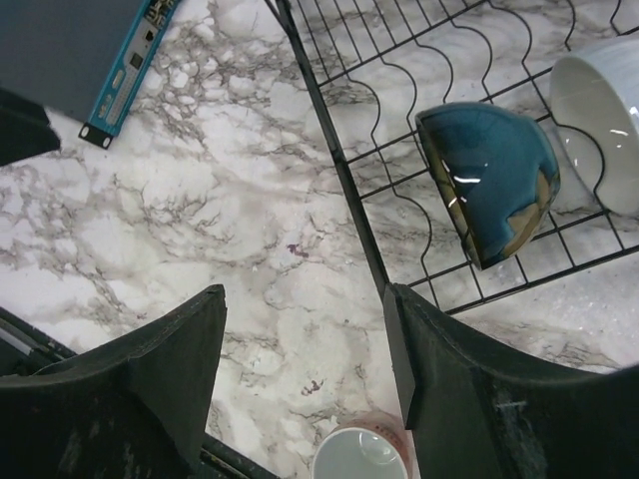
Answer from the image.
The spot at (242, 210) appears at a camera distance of 0.427 m.
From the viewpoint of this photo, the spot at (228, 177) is 0.440 m away.
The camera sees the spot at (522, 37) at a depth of 0.360 m.
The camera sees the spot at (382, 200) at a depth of 0.378 m.
